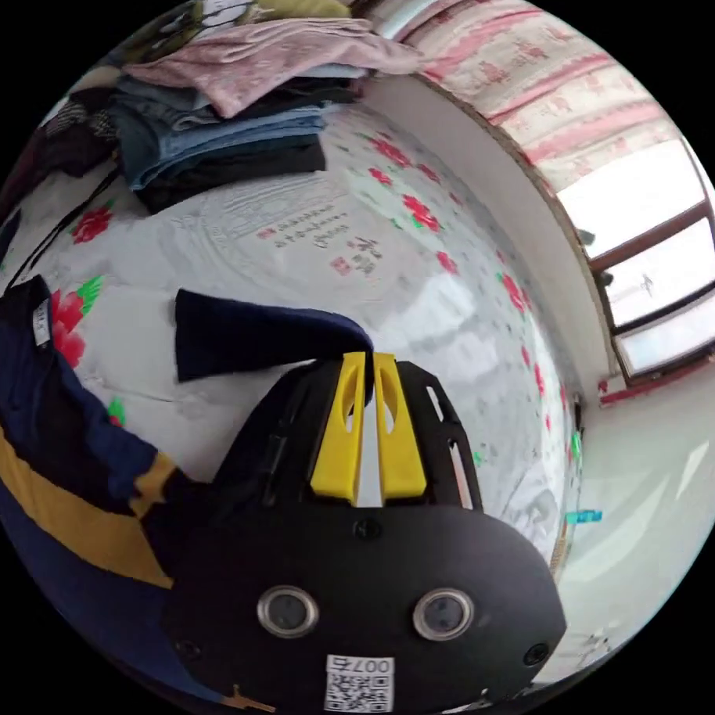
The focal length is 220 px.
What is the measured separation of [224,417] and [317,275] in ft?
0.713

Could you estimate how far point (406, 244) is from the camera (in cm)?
43.9

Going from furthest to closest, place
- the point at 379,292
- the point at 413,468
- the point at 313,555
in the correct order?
1. the point at 379,292
2. the point at 413,468
3. the point at 313,555

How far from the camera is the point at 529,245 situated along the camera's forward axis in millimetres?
943

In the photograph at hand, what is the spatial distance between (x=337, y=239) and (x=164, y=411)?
343mm

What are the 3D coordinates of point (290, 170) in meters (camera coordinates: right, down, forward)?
(-0.126, -0.350, 0.315)

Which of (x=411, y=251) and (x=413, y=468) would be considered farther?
(x=411, y=251)

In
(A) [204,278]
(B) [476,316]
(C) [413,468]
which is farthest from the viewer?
(B) [476,316]

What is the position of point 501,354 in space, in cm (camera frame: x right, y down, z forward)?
(39.8, -0.9, 53.3)

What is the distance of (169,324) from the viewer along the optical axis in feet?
0.605

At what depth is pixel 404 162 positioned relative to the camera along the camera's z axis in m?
0.650

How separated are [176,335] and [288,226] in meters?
0.228

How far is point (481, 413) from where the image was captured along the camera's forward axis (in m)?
0.408

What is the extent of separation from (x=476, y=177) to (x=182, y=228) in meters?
1.371

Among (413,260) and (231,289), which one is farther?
(413,260)

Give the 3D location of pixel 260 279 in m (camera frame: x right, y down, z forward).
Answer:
(-0.122, -0.098, 0.253)

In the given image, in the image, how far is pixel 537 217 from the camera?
0.801 m

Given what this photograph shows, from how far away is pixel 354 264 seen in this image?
1.118 ft

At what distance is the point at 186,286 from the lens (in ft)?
0.665

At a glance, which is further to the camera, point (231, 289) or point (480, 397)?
point (480, 397)

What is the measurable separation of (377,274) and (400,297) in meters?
0.055

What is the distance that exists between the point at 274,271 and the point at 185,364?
15.8 cm

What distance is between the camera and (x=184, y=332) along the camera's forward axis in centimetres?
18.9
